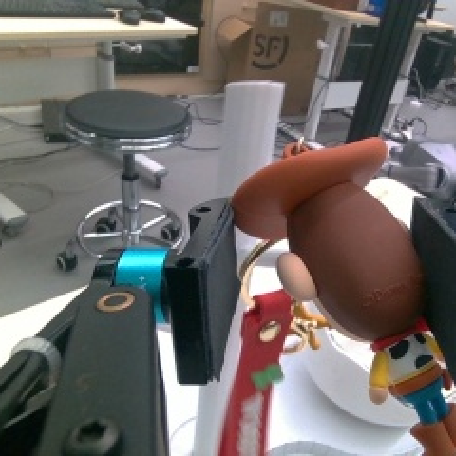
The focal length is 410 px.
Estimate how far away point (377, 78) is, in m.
0.794
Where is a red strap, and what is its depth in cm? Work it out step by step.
Pixel: (268, 316)
Edges: (237, 370), (280, 378)
Span in pixels = √((280 - 237)² + (378 - 370)²) = 44 px
Physical span ≈ 1.9 cm
Depth = focal length × physical span / span in pixels = 410 × 1.9 / 44 = 17.7 cm
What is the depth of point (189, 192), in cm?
176.3
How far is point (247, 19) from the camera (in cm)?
231.8
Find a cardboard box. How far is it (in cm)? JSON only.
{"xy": [268, 48], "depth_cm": 237.2}
